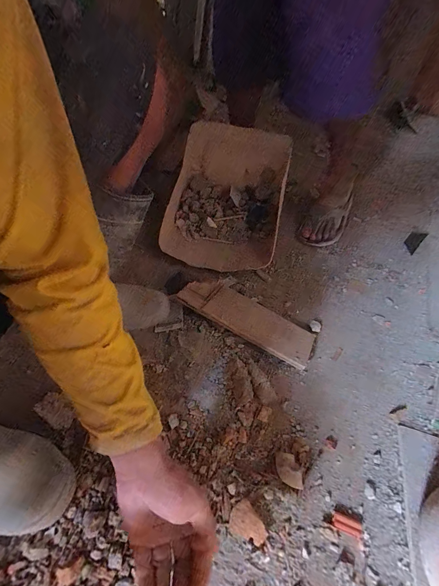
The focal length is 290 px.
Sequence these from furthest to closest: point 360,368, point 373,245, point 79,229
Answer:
point 373,245, point 360,368, point 79,229

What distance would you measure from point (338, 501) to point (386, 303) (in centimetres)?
43.8

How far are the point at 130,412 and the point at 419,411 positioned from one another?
1.662 ft

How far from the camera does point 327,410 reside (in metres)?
0.505

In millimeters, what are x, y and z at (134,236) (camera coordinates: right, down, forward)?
(-144, -95, 486)

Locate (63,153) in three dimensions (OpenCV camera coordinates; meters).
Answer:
(-0.117, -0.105, 0.216)

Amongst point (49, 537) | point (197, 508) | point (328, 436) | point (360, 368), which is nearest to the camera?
point (197, 508)

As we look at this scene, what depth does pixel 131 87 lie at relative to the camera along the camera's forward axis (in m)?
0.332

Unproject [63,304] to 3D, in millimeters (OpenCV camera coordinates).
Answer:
(-145, 11, 267)

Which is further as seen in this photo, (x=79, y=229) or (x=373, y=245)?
(x=373, y=245)

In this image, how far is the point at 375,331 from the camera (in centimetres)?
61.8

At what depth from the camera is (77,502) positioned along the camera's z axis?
15.07 inches

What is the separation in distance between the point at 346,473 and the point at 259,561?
0.574ft

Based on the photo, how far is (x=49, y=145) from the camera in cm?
20.3

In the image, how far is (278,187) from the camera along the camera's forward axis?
2.588ft

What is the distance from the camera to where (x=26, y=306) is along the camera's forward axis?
0.274 meters

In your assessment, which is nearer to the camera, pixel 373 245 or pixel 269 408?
pixel 269 408

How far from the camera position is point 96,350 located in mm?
282

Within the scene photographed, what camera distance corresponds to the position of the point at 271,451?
45.3 centimetres

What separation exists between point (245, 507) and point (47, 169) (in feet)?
1.502

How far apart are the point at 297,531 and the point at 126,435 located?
0.291m

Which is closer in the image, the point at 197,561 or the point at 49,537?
the point at 197,561

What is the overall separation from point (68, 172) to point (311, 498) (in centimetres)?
50.7
